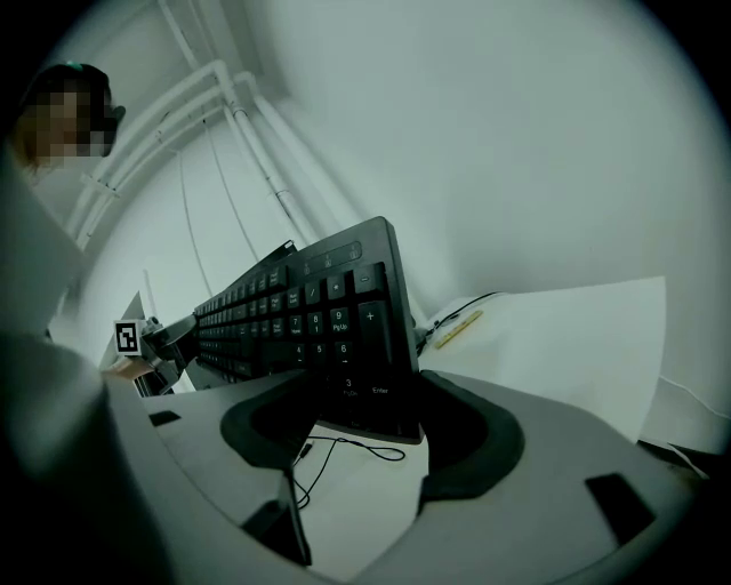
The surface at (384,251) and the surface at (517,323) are 33.8cm apart.
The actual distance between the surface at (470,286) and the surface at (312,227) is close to 67.2cm.
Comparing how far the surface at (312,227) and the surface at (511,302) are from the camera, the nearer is the surface at (511,302).
